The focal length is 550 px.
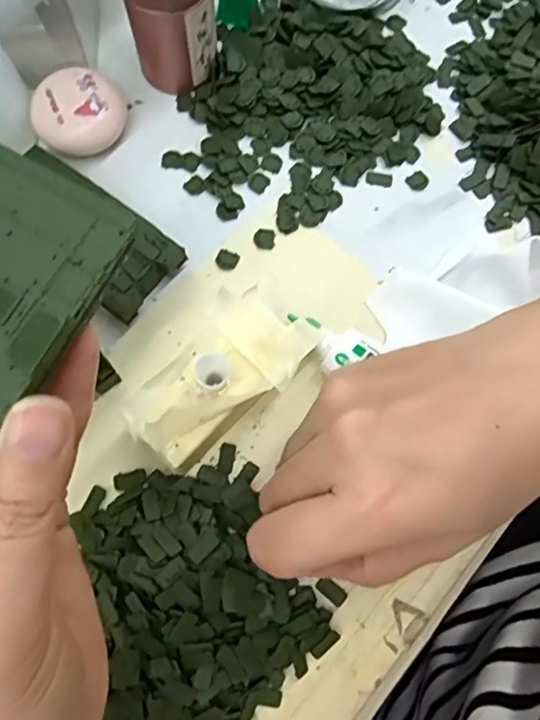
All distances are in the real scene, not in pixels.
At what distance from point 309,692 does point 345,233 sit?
0.220m

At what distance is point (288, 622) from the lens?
23.2 centimetres

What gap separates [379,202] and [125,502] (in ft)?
0.661

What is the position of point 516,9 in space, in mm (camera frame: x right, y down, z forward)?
(149, -212, 333)

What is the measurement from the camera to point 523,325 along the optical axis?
0.196m

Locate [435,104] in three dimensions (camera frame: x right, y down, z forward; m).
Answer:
(0.094, -0.146, 0.314)

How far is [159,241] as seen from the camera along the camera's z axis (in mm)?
267

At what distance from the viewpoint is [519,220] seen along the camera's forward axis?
29.6 centimetres

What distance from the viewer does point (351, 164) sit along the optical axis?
0.977 feet

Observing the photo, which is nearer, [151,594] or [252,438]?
[151,594]

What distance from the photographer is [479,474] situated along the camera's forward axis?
16.5 cm

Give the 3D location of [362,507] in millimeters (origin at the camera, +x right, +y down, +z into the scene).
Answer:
(27, 43, 161)

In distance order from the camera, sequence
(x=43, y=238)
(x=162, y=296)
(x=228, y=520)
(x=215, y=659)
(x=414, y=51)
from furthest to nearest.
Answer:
1. (x=414, y=51)
2. (x=162, y=296)
3. (x=228, y=520)
4. (x=215, y=659)
5. (x=43, y=238)

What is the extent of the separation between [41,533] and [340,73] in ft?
0.940

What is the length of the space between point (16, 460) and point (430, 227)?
0.241 m

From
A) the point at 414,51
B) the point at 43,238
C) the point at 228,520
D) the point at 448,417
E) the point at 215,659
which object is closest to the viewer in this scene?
the point at 43,238

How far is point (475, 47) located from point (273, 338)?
228 millimetres

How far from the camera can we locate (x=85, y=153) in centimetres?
28.8

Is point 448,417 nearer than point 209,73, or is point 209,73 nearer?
point 448,417

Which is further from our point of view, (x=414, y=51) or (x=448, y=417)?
(x=414, y=51)

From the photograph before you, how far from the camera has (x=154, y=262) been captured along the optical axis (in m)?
0.264

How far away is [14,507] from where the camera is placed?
0.123m

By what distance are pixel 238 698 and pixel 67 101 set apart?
29.5 centimetres
